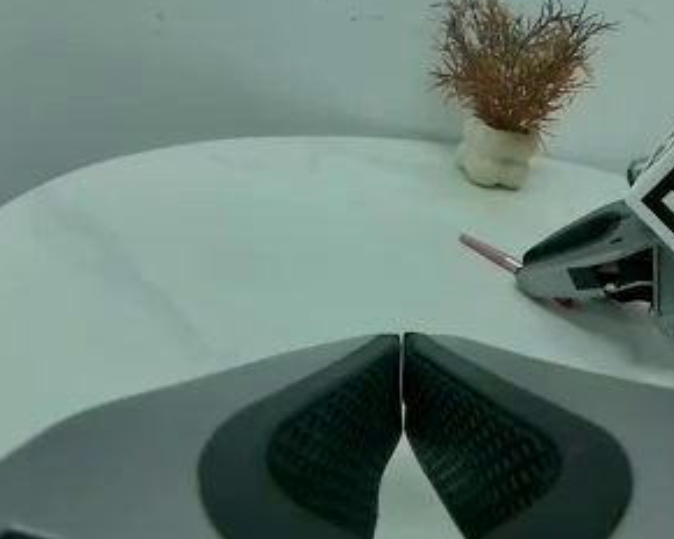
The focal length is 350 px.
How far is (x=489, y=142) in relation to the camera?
0.393m

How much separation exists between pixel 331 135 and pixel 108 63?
1.281ft

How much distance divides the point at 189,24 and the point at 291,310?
0.466m

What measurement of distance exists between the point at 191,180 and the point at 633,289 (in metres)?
0.420

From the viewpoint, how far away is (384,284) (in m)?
0.275

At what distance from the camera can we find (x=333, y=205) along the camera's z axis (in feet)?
1.165

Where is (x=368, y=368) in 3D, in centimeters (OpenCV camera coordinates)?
(0.8, 2.7, 9.9)

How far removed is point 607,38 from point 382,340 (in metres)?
0.697

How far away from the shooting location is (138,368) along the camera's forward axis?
0.657 feet

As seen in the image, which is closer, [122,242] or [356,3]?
[122,242]

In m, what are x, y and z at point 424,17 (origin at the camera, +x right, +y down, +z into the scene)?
(0.124, -0.374, 0.423)

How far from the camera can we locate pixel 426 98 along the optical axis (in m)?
0.507

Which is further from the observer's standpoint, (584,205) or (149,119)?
(149,119)

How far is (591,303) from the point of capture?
0.267 metres

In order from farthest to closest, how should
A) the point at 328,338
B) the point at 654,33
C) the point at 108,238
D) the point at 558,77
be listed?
the point at 654,33, the point at 558,77, the point at 108,238, the point at 328,338

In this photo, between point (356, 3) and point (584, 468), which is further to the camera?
point (356, 3)

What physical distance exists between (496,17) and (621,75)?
1.152 ft

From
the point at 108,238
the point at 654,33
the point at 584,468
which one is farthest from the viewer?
the point at 654,33

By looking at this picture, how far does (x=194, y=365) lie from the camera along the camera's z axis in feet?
0.682

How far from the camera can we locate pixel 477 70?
1.172 ft

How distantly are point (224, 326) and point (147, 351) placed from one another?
0.049m

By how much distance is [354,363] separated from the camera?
0.329ft

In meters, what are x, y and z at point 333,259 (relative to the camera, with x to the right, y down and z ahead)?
(-0.003, -0.008, 0.292)
